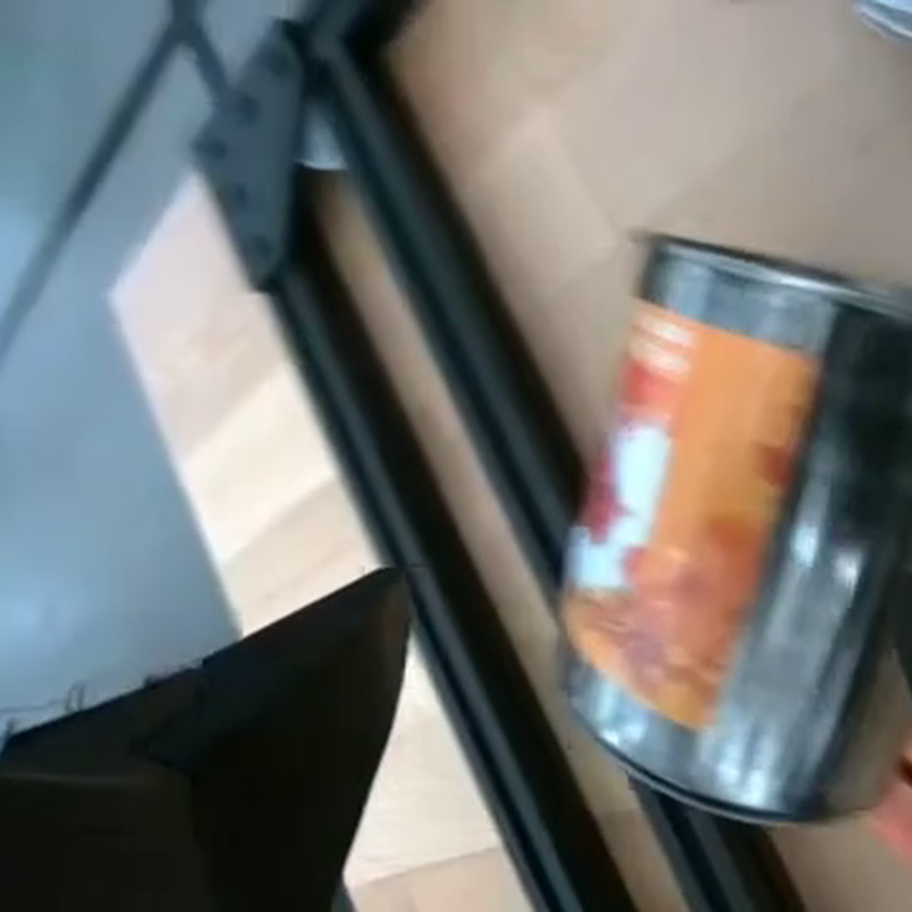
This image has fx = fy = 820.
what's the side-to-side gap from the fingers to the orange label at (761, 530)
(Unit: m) 0.019 m right.
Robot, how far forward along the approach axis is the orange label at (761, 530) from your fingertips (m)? Around 0.021 m.
